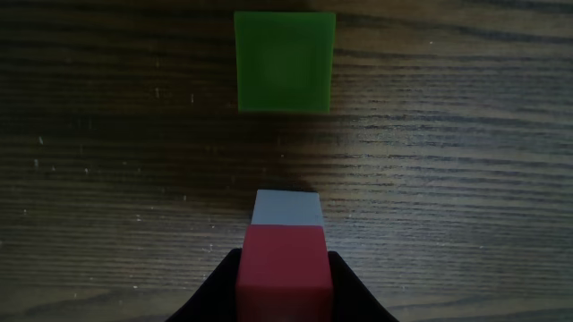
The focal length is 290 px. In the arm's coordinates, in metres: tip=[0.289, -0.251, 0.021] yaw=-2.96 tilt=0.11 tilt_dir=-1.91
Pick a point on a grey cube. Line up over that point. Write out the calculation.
Grey cube: at (286, 207)
Where the gripper would land: (281, 217)
Error right in the picture ≈ 0.002 m
Error up in the picture ≈ 0.012 m
Picture right, in the arm's axes = (cos(yaw), sin(yaw)) = (cos(-2.96), sin(-2.96)) = (-0.984, -0.181)
Picture up, in the arm's axes = (-sin(yaw), cos(yaw)) = (0.181, -0.984)
Move = error right * picture right + error up * picture up = 0.002 * (-0.984, -0.181) + 0.012 * (0.181, -0.984) = (0.000, -0.012) m
Goal = tip + move = (0.289, -0.251) + (0.000, -0.012) = (0.289, -0.263) m
Distance to move = sqrt(0.000^2 + (-0.012)^2) = 0.012 m
Lined up before moving (within 0.02 m)? 0.012 < 0.02, so yes
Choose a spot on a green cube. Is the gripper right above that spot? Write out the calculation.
Green cube: at (285, 61)
Where the gripper would land: (281, 217)
Error right in the picture ≈ 0.002 m
Error up in the picture ≈ 0.065 m
Picture right, in the arm's axes = (cos(yaw), sin(yaw)) = (cos(-2.96), sin(-2.96)) = (-0.984, -0.181)
Picture up, in the arm's axes = (-sin(yaw), cos(yaw)) = (0.181, -0.984)
Move = error right * picture right + error up * picture up = 0.002 * (-0.984, -0.181) + 0.065 * (0.181, -0.984) = (0.010, -0.064) m
Goal = tip + move = (0.289, -0.251) + (0.010, -0.064) = (0.299, -0.315) m
Distance to move = sqrt(0.010^2 + (-0.064)^2) = 0.065 m
Lined up (within 0.02 m)? 0.065 >= 0.02, so no
